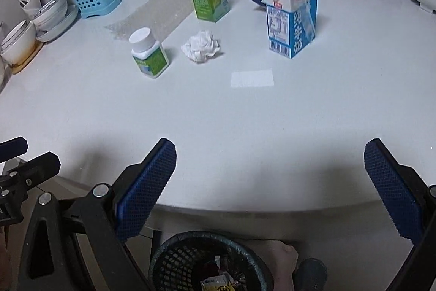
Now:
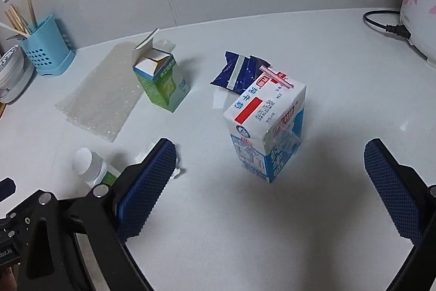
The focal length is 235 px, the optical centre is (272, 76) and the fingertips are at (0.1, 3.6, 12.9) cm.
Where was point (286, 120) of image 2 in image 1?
out of view
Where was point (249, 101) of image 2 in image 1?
out of view
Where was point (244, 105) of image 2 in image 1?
out of view
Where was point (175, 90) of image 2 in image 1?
[220, 5]
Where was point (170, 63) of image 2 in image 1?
out of view
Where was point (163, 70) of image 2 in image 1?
out of view
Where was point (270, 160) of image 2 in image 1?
[293, 23]
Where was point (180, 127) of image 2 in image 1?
[221, 32]
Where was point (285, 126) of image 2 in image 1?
out of view
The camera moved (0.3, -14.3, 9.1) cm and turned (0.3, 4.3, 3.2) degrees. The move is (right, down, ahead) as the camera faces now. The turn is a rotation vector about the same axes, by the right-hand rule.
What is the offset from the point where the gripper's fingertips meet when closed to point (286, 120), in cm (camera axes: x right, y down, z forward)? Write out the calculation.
Match in image 1: out of view, so can't triangulate
Estimated depth: about 19.6 cm
Right of the camera = (x - centre x) * depth / focal length = (286 - 272) * 19.6 / 235 = 1.2 cm
Down from the camera = (y - centre y) * depth / focal length = (120 - 76) * 19.6 / 235 = 3.7 cm
From the fingertips = (right, down, depth) - fingertips = (1.2, 3.7, 19.6) - (0.1, 3.6, 12.9) = (1.1, 0.1, 6.7) cm
Would the fingertips close on that exact spot? no
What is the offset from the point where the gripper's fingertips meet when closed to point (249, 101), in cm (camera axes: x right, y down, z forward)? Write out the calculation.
Match in image 1: out of view, so can't triangulate
Estimated depth: about 19.0 cm
Right of the camera = (x - centre x) * depth / focal length = (249 - 272) * 19.0 / 235 = -1.9 cm
Down from the camera = (y - centre y) * depth / focal length = (101 - 76) * 19.0 / 235 = 2.0 cm
From the fingertips = (right, down, depth) - fingertips = (-1.9, 2.0, 19.0) - (0.1, 3.6, 12.9) = (-2.0, -1.6, 6.1) cm
Would the fingertips close on that exact spot? no
